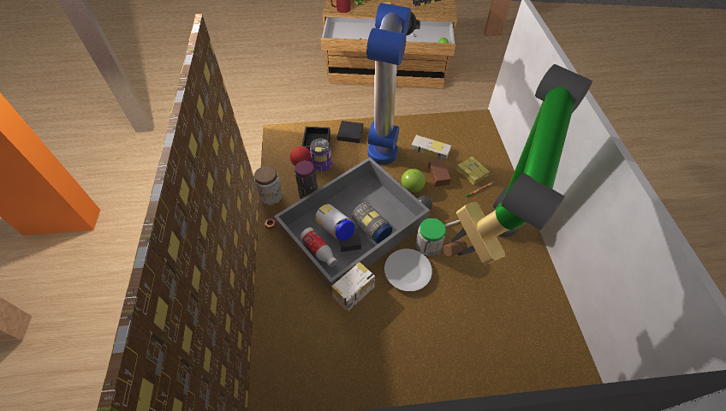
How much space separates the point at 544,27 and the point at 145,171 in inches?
83.99

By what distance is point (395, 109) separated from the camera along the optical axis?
270.8 cm

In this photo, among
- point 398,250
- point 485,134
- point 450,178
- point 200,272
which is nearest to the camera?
point 200,272

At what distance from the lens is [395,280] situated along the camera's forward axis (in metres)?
1.276

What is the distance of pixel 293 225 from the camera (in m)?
1.402

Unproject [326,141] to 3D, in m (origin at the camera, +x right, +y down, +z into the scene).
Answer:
(-0.129, -0.226, 1.488)

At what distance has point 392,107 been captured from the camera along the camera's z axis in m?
1.373

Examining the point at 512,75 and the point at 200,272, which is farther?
the point at 512,75

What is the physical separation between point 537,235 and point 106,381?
48.45 inches

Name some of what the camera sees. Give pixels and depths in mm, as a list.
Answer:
- cylinder (455,247): 983 mm
- block (439,173): 1499 mm
- jar (306,178): 1354 mm

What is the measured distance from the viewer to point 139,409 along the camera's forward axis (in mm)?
735

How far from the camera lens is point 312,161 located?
5.013 feet

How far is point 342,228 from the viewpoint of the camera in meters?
1.276

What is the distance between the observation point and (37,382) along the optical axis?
5.630 ft

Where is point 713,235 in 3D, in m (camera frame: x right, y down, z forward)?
(1.791, 0.151, 2.145)

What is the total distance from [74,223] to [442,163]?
6.010ft

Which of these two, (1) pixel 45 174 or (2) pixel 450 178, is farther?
(1) pixel 45 174

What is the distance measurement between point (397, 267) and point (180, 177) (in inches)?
26.60
